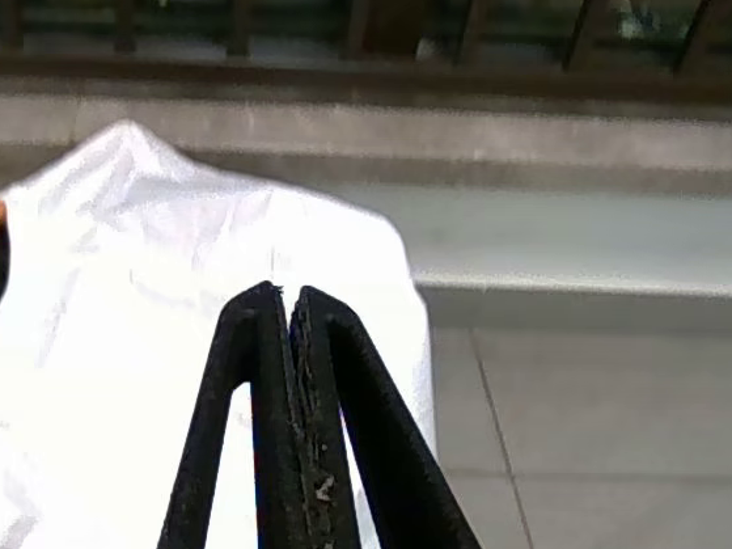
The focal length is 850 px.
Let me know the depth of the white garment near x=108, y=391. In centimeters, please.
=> 54.3 cm
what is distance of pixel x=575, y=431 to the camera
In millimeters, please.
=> 1039 mm
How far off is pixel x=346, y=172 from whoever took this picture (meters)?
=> 0.949 m
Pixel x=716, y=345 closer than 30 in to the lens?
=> no
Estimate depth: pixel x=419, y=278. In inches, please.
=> 42.6 in
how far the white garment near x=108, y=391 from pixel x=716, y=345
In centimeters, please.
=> 89.0 cm
